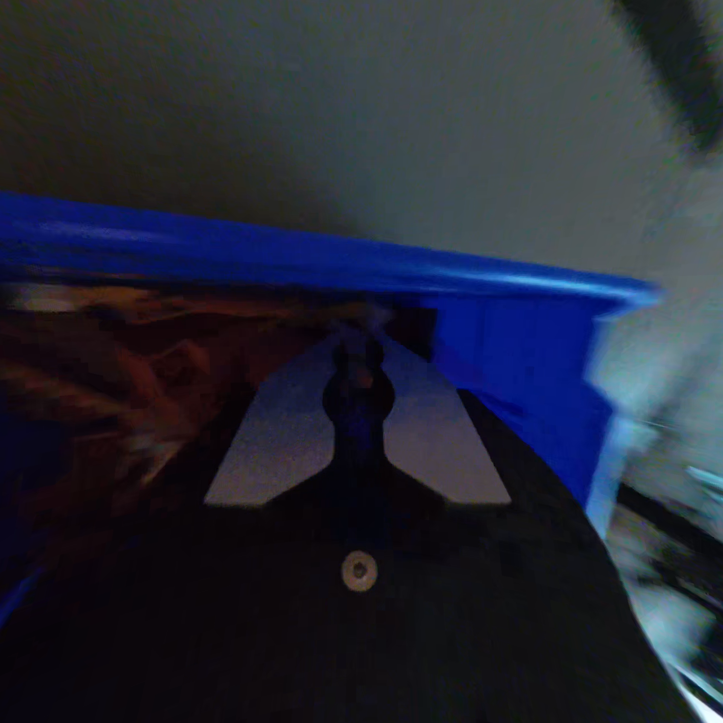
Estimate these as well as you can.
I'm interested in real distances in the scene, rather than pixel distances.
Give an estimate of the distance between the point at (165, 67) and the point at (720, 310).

roughly 0.394 m

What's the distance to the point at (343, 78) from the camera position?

Roughly 0.133 m from the viewpoint.

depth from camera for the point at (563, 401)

The camera is 0.097 m from the point at (563, 401).

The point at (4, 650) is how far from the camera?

That's 0.119 m.

